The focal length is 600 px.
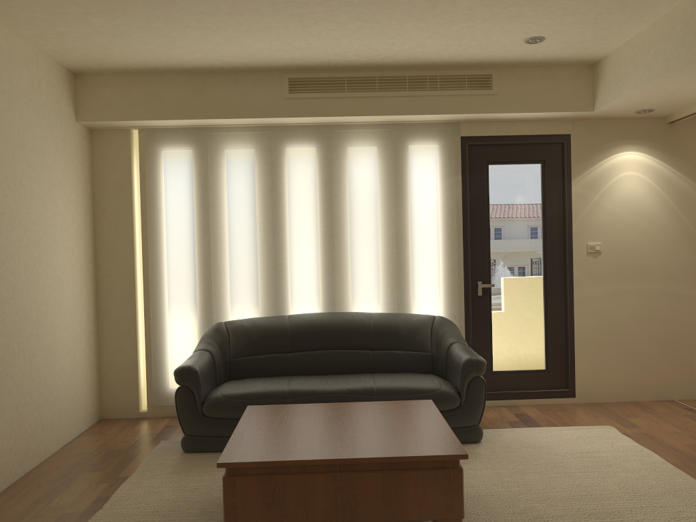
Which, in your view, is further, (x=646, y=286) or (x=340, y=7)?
(x=646, y=286)

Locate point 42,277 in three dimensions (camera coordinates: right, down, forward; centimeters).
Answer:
(-224, 12, 441)

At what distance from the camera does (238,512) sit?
2856 millimetres

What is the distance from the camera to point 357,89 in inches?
210

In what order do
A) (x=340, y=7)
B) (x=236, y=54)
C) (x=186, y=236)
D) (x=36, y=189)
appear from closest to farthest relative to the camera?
(x=340, y=7) → (x=36, y=189) → (x=236, y=54) → (x=186, y=236)

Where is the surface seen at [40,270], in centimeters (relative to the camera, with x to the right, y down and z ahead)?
(-224, 7, 438)

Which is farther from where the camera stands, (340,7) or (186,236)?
(186,236)

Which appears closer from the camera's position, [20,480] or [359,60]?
[20,480]

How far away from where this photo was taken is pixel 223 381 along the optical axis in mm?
4979

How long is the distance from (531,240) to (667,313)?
4.66ft

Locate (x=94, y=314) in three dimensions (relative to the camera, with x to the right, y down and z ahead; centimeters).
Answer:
(-225, 47, 536)

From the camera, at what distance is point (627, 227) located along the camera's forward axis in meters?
5.52

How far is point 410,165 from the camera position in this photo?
17.8 feet

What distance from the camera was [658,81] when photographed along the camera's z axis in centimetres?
426

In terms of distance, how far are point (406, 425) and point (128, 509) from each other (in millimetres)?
1678

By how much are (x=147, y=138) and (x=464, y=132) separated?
2839 millimetres

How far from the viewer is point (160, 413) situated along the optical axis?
5439mm

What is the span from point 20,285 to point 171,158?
180 cm

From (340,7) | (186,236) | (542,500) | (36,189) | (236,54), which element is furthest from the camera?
(186,236)

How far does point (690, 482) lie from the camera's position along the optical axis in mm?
3649

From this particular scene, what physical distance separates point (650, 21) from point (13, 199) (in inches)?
178

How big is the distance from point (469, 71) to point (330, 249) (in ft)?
6.40

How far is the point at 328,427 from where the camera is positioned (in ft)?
11.0
